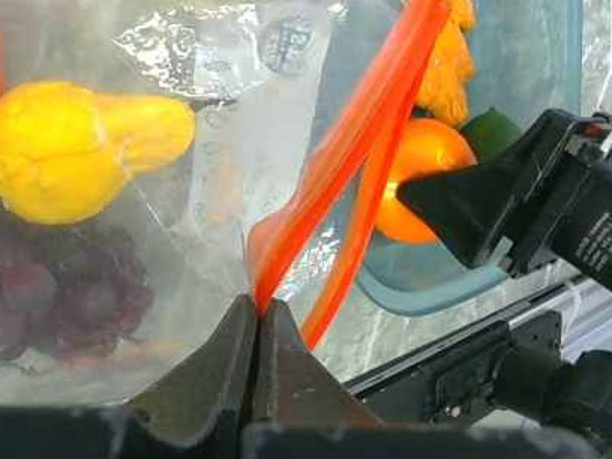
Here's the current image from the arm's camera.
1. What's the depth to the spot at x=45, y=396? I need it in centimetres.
30.3
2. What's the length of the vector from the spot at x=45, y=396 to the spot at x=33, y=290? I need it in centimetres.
7.1
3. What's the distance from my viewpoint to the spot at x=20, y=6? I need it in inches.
11.0
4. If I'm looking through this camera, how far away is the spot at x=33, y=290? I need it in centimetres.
26.7
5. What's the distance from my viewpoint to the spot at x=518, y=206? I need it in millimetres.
335
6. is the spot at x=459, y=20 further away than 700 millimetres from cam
No.
